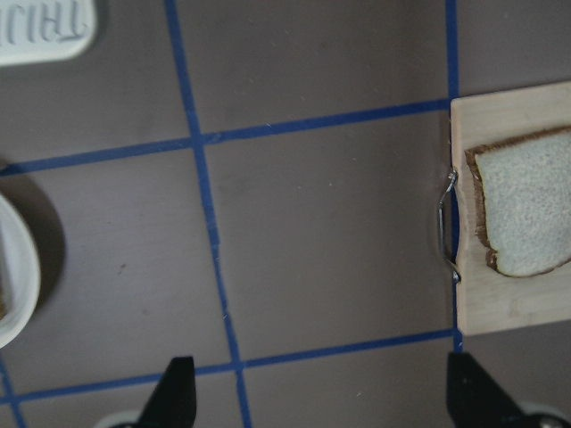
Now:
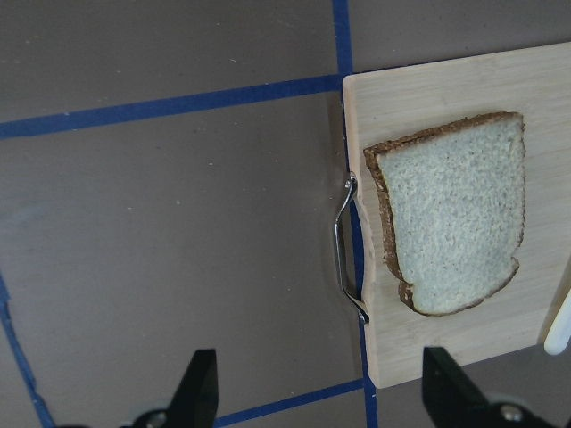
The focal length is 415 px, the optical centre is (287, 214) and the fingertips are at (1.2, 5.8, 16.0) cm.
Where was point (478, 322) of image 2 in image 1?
[550, 289]
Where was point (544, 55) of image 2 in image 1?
out of view
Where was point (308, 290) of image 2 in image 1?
[415, 253]
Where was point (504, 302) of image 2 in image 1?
out of view
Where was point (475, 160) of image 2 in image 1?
[550, 160]
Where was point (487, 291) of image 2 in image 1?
[557, 261]
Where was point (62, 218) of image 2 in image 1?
[258, 193]
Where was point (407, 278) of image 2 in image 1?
[493, 246]
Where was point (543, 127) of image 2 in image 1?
out of view
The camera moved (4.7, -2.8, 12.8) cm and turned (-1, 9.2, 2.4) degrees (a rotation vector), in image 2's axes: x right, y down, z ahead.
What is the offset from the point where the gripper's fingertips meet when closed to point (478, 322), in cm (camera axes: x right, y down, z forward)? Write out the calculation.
In image 1: (550, 289)
Lens distortion: small
Corrected for the turn = (550, 289) rotated by (1, -9.2, -2.4) degrees = (466, 267)
Parallax in y = 267 − 322 = -55 px
Pixels from centre = 267 − 214 = 53 px
Depth = (focal length × move down − pixels from centre × move ahead) ÷ parallax = (415 × (-2.8) − 53 × 12.8) ÷ (-55) = (-1162 − 678.4) ÷ (-55) = -1840.4 ÷ (-55) = 33.5 cm
Right of the camera = (x − centre x) × depth ÷ focal length = (478 − 287) × 33.5 ÷ 415 = 15.4 cm
Down from the camera = (y − centre y) × depth ÷ focal length = (322 − 214) × 33.5 ÷ 415 = 8.7 cm
From the fingertips = (right, down, depth) − fingertips = (15.4, 8.7, 33.5) − (1.2, 5.8, 16.0) = (14.2, 2.9, 17.5) cm
If I closed now, would that point be between the fingertips? no
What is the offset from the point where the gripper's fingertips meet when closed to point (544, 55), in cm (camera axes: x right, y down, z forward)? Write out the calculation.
In image 1: out of view, so can't triangulate
Estimated depth ≈ 27.9 cm
Right of the camera = (x − centre x) × depth ÷ focal length = (544 − 287) × 27.9 ÷ 415 = 17.3 cm
Down from the camera = (y − centre y) × depth ÷ focal length = (55 − 214) × 27.9 ÷ 415 = -10.7 cm
From the fingertips = (right, down, depth) − fingertips = (17.3, -10.7, 27.9) − (1.2, 5.8, 16.0) = (16.1, -16.5, 11.9) cm
If I closed now, would that point be between the fingertips? no
